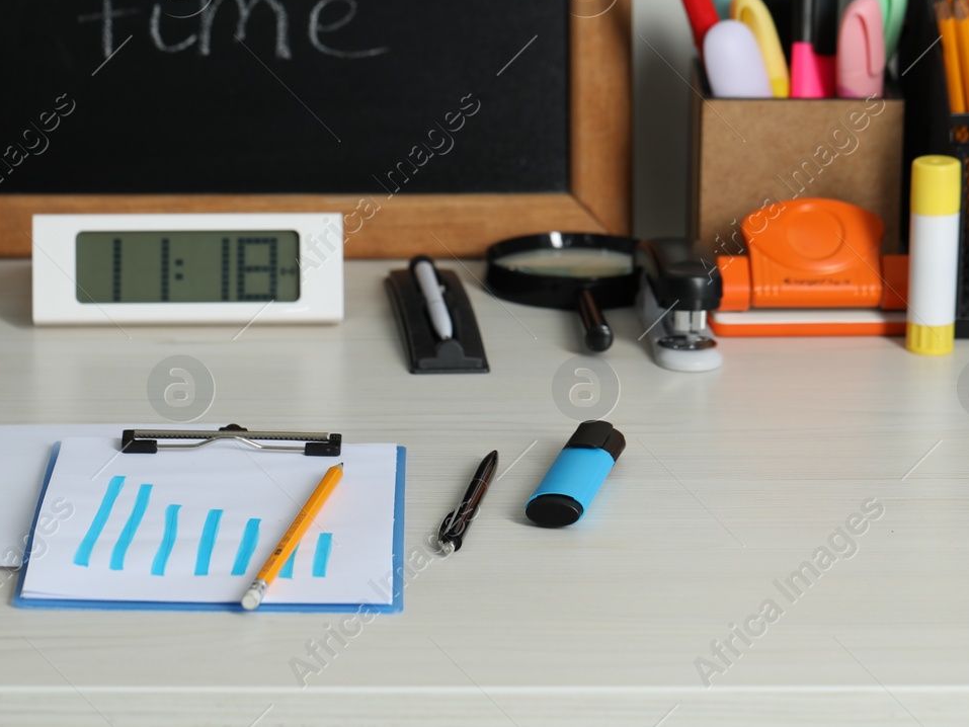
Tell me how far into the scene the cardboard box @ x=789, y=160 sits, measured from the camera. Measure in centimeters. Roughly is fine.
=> about 120 cm
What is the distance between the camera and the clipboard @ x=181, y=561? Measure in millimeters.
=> about 906 mm
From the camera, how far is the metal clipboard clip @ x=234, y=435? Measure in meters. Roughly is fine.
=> about 1.00 m
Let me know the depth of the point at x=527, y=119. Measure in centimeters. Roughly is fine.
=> about 129 cm
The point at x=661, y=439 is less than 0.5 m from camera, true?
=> no
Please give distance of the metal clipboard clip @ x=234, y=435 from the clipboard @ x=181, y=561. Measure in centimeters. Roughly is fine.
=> about 10 cm
